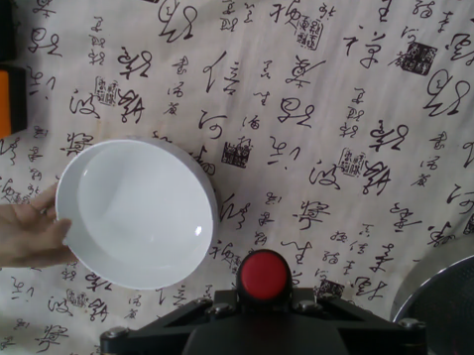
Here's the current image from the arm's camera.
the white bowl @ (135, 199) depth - 561 mm.
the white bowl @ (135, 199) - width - 185 mm.
